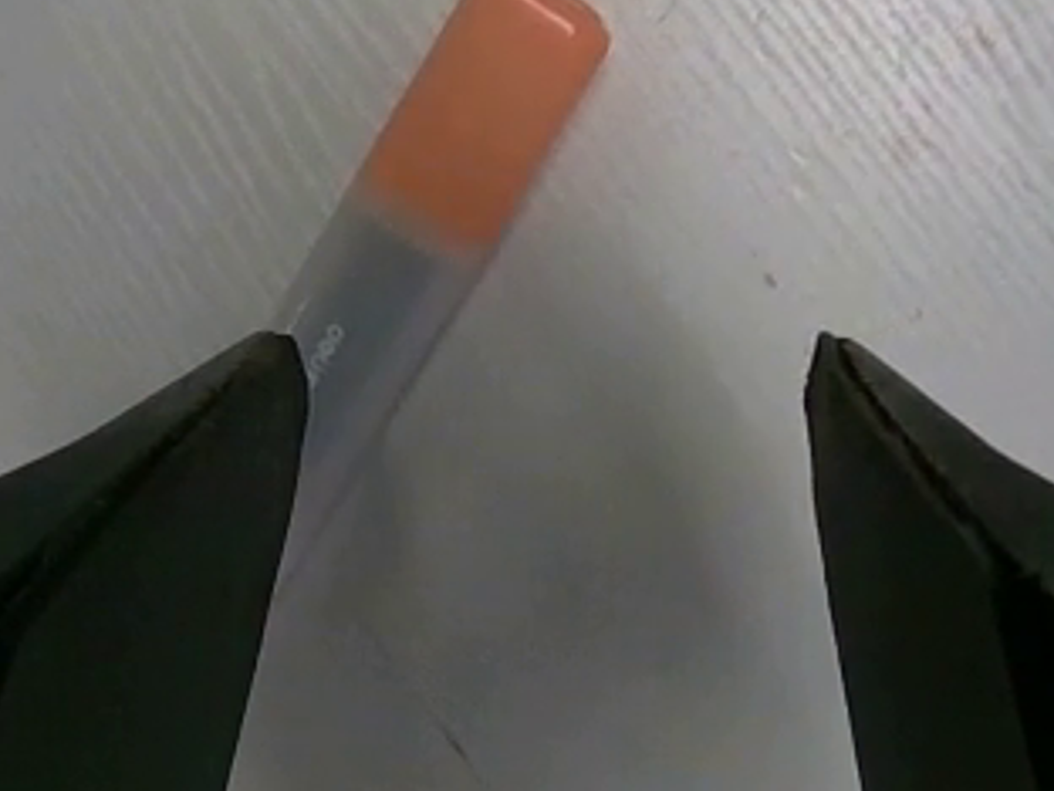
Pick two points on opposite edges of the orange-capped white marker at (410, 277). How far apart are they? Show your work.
Physical span: about 2.5 cm
Opposite edges: (327, 230), (459, 306)
Span in the image = sqrt((459 - 327)^2 + (306 - 230)^2) = 152 px
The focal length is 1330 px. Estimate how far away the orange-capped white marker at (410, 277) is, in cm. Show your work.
Depth = focal length * physical span / span in the image = 1330 * 2.5 / 152 = 21.9 cm
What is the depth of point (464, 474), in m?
0.225
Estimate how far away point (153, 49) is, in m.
0.220
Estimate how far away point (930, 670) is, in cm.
9.7
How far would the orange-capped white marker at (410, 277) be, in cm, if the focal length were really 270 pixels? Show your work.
Depth = focal length * physical span / span in the image = 270 * 2.5 / 152 = 4.4 cm
